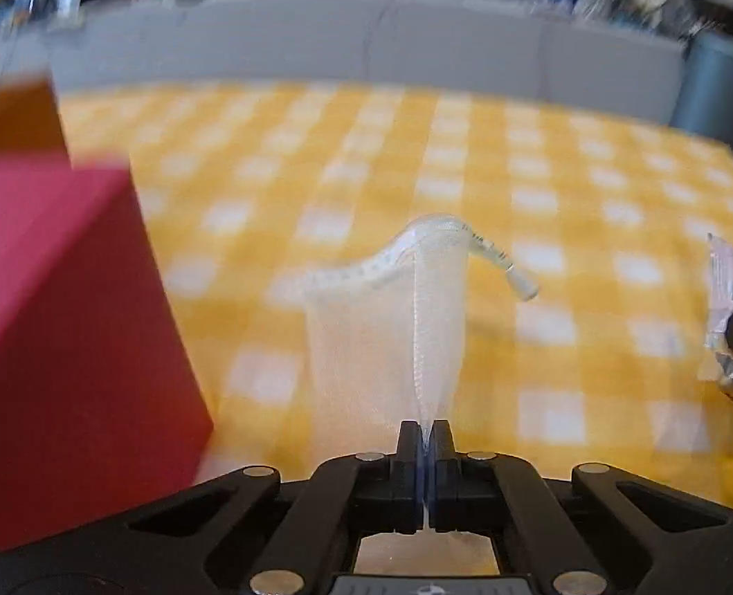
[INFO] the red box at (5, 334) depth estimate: 7.9 centimetres.
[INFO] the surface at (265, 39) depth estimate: 145.8 centimetres.
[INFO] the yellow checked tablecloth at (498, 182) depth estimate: 32.0 centimetres.
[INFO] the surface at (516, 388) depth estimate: 20.3 centimetres.
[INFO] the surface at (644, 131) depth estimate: 40.7 centimetres.
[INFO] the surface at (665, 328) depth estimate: 22.4 centimetres.
